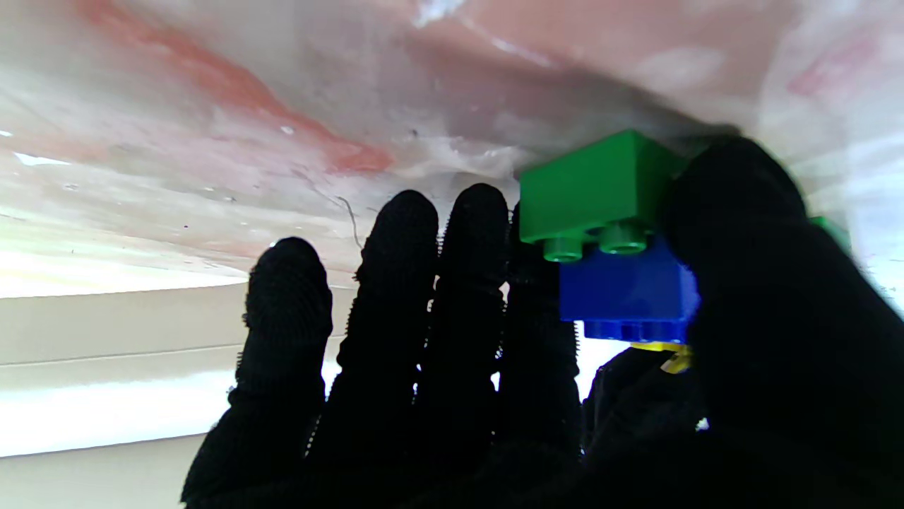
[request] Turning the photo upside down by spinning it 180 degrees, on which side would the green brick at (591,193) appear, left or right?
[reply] left
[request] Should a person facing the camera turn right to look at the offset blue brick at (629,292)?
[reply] no
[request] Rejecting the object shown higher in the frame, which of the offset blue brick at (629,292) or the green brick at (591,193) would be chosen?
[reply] the offset blue brick
